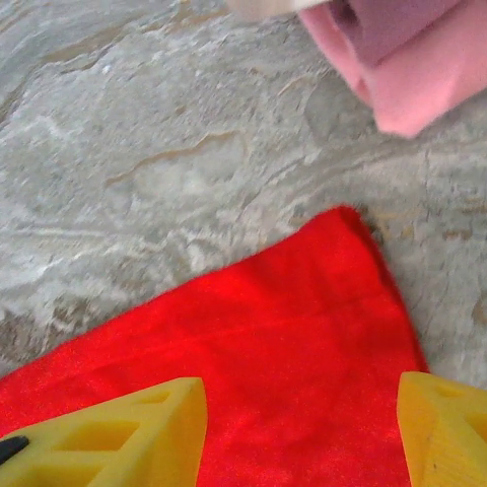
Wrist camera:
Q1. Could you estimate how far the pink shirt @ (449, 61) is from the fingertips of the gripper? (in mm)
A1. 87

